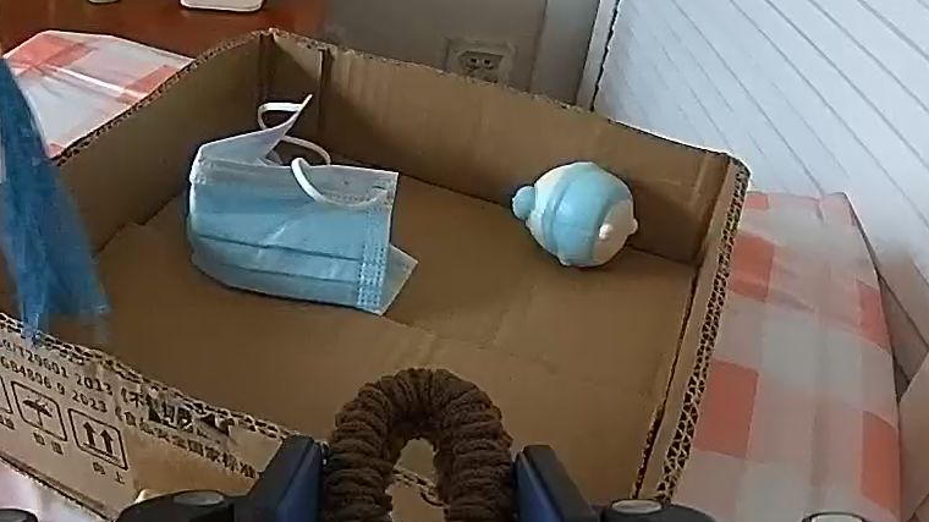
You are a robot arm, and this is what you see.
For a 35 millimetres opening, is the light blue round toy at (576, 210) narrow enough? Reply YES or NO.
NO

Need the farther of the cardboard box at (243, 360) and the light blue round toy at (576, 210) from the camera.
the light blue round toy

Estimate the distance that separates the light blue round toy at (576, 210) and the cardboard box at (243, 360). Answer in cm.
15.9 centimetres

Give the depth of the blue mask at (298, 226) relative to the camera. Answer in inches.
14.5 inches

